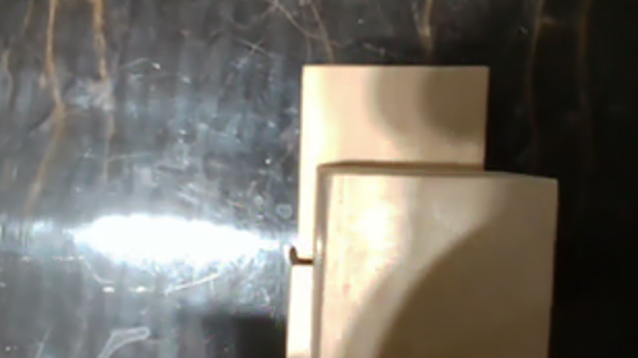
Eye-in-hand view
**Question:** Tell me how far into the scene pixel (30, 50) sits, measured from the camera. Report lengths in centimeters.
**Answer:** 28.8 cm

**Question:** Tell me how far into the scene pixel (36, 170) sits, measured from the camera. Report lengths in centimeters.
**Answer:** 28.8 cm

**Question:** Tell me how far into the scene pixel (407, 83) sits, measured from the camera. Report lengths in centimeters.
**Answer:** 24.5 cm

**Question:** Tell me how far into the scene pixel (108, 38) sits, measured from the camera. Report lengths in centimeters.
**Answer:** 28.9 cm

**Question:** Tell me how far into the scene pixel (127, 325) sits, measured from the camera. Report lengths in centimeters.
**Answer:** 28.9 cm

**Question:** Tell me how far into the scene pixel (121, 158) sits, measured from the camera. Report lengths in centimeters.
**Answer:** 28.9 cm

